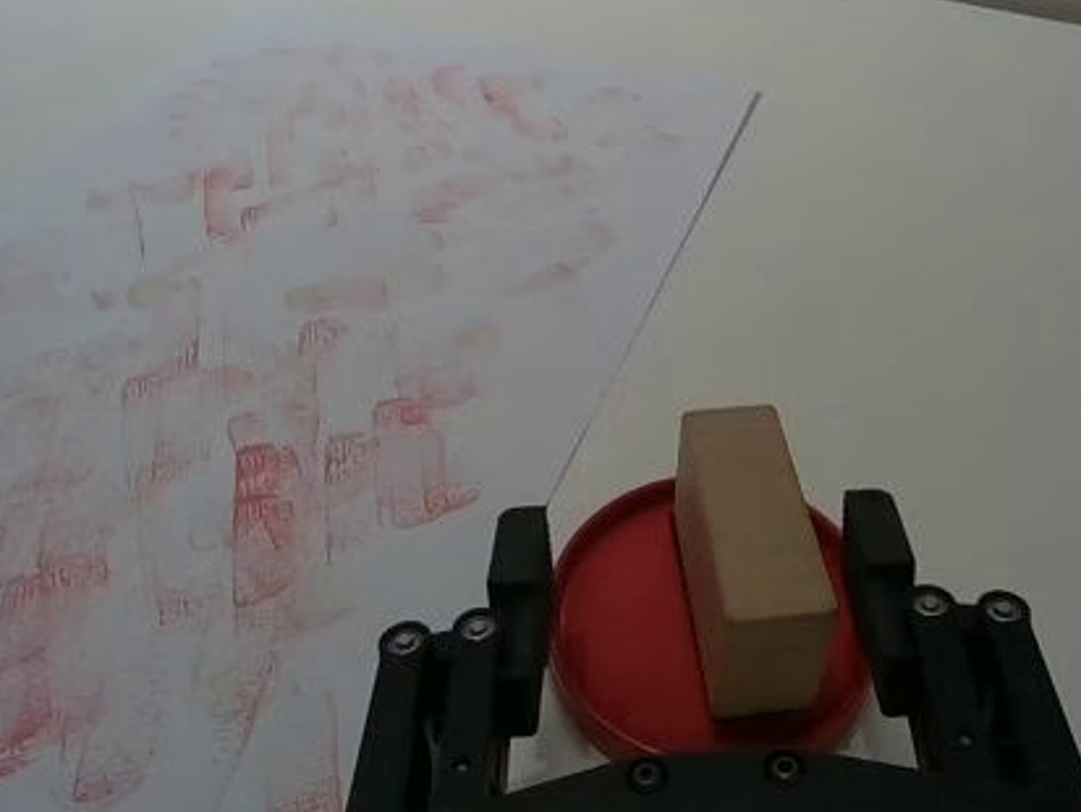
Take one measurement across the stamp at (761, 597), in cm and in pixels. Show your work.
Real size ≈ 5.3 cm
Edges: (726, 407), (783, 711)
Size in the image = sqrt((783 - 726)^2 + (711 - 407)^2) = 309 px
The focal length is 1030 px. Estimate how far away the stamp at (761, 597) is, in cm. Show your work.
Depth = focal length * real size / size in the image = 1030 * 5.3 / 309 = 17.7 cm
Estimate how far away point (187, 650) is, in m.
0.19
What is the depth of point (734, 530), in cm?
17.3
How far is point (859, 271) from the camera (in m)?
0.29
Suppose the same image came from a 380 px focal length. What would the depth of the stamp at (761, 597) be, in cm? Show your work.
Depth = focal length * real size / size in the image = 380 * 5.3 / 309 = 6.5 cm
